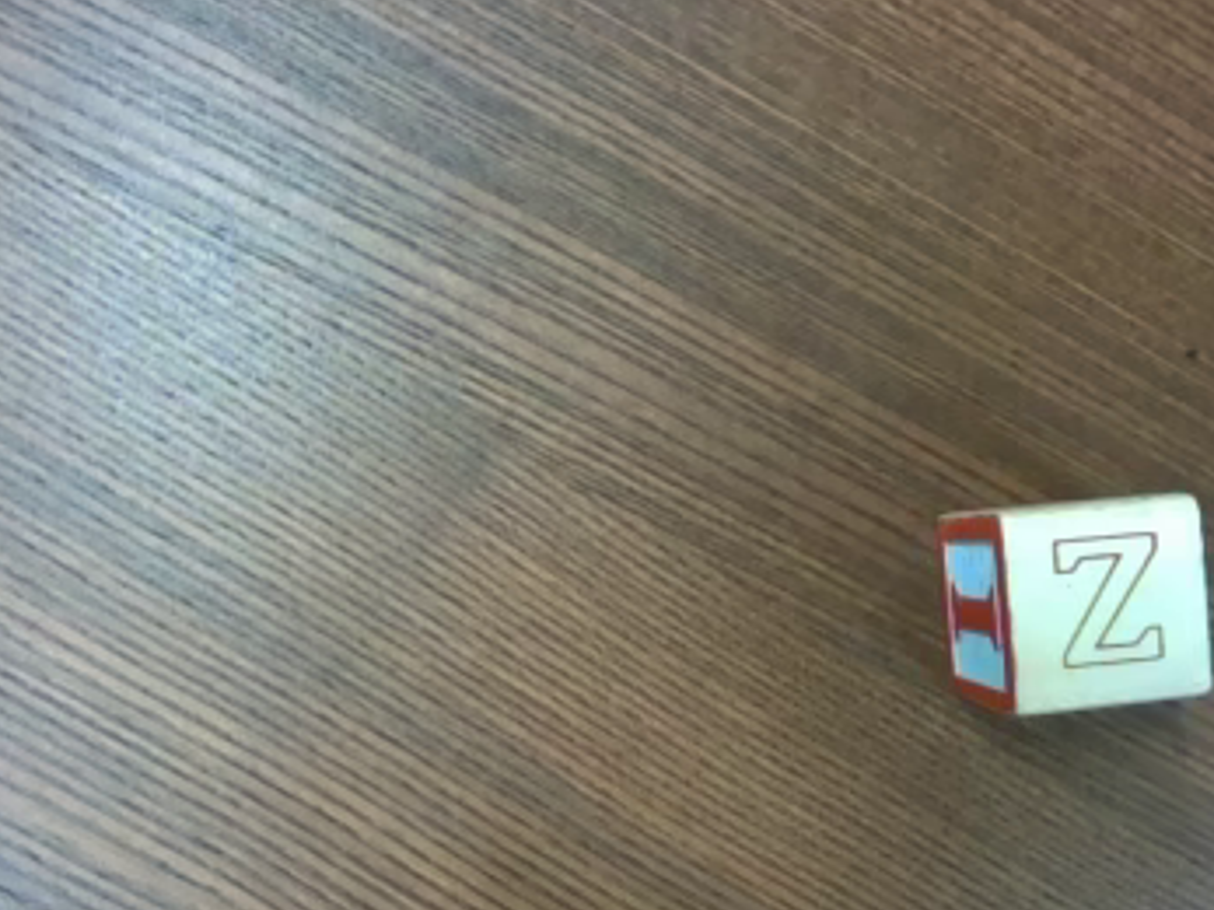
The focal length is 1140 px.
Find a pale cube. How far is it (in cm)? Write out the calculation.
Location: (1075, 575)
Edge pixels: (949, 617), (1204, 594)
Size in the image = sqrt((1204 - 949)^2 + (617 - 594)^2) = 256 px
Actual size ≈ 3.7 cm
Depth = focal length * actual size / size in the image = 1140 * 3.7 / 256 = 16.5 cm
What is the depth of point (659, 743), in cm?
19.0
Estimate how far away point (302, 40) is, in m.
0.18
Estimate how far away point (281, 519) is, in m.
0.18
